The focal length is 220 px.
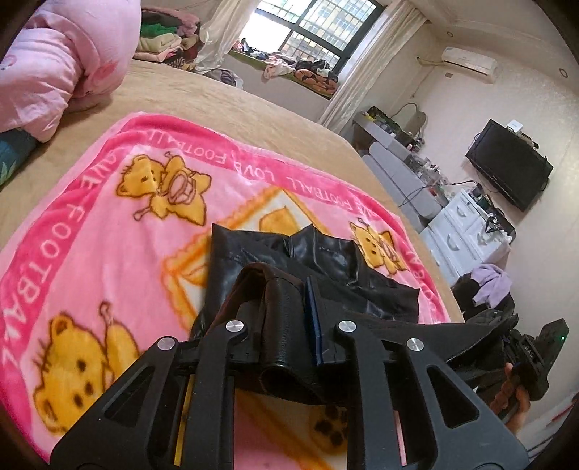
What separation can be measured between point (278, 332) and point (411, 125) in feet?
9.867

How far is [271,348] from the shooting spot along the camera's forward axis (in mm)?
71

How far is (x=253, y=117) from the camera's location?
38.30 inches

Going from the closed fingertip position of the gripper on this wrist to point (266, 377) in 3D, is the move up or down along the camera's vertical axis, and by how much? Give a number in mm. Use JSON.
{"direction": "down", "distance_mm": 17}

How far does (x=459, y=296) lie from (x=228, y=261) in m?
1.422

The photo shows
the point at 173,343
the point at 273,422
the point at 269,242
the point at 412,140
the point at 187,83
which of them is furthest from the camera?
the point at 412,140

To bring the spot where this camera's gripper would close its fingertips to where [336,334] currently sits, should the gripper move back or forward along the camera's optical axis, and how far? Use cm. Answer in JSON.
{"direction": "back", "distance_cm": 5.5}

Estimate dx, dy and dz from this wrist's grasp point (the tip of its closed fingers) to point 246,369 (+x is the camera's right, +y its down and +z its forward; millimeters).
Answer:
(-15, 14, -64)

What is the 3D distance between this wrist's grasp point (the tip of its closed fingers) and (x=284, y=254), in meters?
0.229

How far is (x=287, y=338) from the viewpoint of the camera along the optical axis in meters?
0.076

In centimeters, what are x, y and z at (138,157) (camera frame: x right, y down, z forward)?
(-33.5, -16.3, 39.3)

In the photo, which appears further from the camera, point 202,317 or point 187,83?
point 187,83

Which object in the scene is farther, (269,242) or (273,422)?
(269,242)

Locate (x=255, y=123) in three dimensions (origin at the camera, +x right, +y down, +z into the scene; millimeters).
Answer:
(-151, -490, 923)

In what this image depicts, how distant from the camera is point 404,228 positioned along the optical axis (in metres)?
0.821

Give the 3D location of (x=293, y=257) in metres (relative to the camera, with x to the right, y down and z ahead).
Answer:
(0.008, 0.047, 0.398)

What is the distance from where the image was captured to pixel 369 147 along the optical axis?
2.510 metres

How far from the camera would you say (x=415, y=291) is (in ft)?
1.526

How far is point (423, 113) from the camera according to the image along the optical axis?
2.102 meters

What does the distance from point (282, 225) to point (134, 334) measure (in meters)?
0.360

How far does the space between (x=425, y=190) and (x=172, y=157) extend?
1.815 m

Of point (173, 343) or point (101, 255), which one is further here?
point (101, 255)

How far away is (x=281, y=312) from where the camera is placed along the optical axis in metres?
0.087

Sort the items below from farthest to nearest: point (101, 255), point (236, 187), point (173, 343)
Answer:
point (236, 187)
point (101, 255)
point (173, 343)

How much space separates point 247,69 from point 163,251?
268.5 cm

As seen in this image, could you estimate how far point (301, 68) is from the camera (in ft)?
7.350

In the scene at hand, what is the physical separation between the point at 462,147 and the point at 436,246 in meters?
1.133
